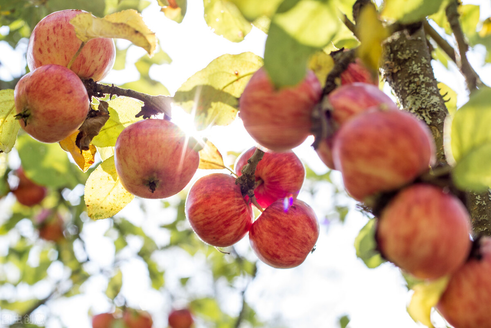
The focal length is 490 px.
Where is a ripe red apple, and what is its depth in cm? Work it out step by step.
Position in the image: (381, 151)
Edges: (335, 167), (430, 135)
Size in the image = √((430 − 335)² + (167 − 135)²) = 100 px
Actual size ≈ 6.0 cm
Distance from the camera = focal length × actual size ÷ size in the image = 490 × 6.0 ÷ 100 = 29.4 cm
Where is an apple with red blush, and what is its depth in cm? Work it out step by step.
Position in the image: (425, 231)
Edges: (388, 204), (463, 262)
Size in the image = √((463 − 388)² + (262 − 204)²) = 95 px
Actual size ≈ 5.6 cm
Distance from the camera = focal length × actual size ÷ size in the image = 490 × 5.6 ÷ 95 = 28.9 cm
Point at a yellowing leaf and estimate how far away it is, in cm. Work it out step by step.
Position in the image: (217, 88)
Edges: (188, 112), (254, 54)
Size in the image = √((254 − 188)² + (112 − 54)²) = 88 px
Actual size ≈ 7.9 cm
Distance from the camera = focal length × actual size ÷ size in the image = 490 × 7.9 ÷ 88 = 44.0 cm
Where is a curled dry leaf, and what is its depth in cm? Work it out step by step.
Position in the image: (115, 28)
Edges: (69, 21), (154, 34)
Size in the image = √((154 − 69)² + (34 − 21)²) = 86 px
Actual size ≈ 7.6 cm
Distance from the camera = focal length × actual size ÷ size in the image = 490 × 7.6 ÷ 86 = 43.3 cm
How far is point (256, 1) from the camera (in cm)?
33.4
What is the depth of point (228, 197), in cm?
52.7
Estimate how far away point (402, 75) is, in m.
0.562
